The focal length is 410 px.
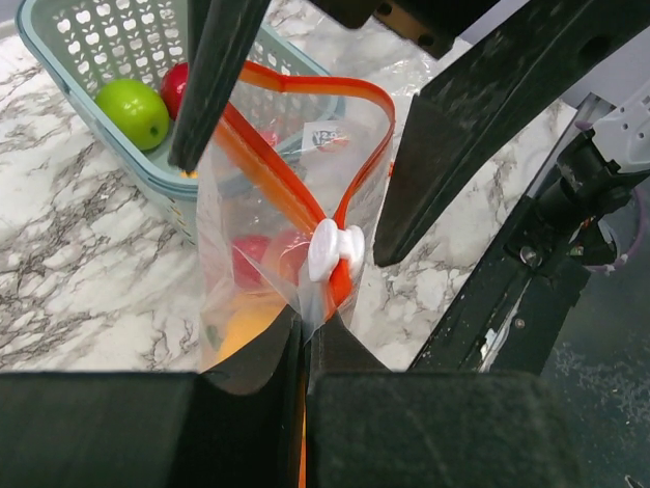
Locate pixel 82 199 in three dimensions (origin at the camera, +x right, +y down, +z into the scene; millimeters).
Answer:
(-284, -51, 476)

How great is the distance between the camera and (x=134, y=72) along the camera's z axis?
1.611 feet

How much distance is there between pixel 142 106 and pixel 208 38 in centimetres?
42.4

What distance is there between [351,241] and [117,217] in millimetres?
444

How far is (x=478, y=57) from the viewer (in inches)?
4.84

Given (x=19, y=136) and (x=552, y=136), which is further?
(x=552, y=136)

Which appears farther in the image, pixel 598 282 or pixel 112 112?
pixel 598 282

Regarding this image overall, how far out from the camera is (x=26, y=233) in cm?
44.7

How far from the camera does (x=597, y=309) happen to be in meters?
0.507

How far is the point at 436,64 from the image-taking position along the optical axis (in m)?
0.689

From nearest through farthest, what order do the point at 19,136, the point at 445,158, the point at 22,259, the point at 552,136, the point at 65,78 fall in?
the point at 445,158 → the point at 65,78 → the point at 22,259 → the point at 19,136 → the point at 552,136

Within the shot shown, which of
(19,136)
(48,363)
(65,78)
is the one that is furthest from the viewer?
(19,136)

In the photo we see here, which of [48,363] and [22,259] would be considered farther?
[22,259]

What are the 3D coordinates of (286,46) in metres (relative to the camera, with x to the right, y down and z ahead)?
(-0.038, -0.194, 0.400)

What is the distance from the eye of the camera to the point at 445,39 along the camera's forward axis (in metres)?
0.149

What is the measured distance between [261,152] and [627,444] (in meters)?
0.525

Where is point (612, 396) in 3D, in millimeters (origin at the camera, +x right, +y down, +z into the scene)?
(331, 175, 456)

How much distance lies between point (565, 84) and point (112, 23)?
48.3 centimetres

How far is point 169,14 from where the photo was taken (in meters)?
0.471

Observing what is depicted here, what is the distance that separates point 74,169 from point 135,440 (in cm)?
55.6

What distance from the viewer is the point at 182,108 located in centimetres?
9.8

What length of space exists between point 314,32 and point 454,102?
2.104ft

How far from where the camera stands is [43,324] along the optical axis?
0.405 meters
